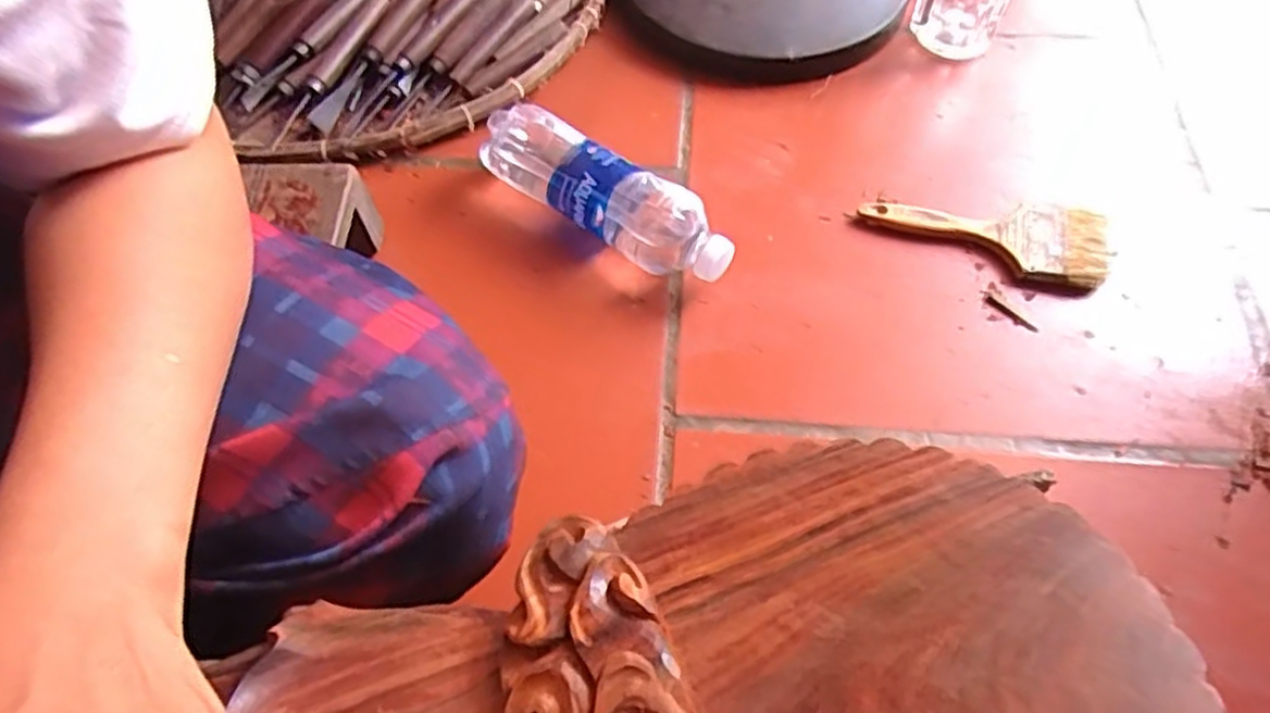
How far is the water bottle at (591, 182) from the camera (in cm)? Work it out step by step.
Opposite edges: (488, 121), (729, 266)
Physical size across the view ≈ 20.9 cm
Size in the image = √((729 − 488)² + (266 − 121)²) = 281 px
Focal length ≈ 790 px
Distance from the camera = focal length × physical size ÷ size in the image = 790 × 20.9 ÷ 281 = 58.8 cm
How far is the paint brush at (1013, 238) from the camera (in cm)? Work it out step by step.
Opposite edges: (857, 207), (1113, 256)
Physical size across the view ≈ 19.4 cm
Size in the image = √((1113 − 857)² + (256 − 207)²) = 261 px
Distance from the camera = focal length × physical size ÷ size in the image = 790 × 19.4 ÷ 261 = 58.7 cm
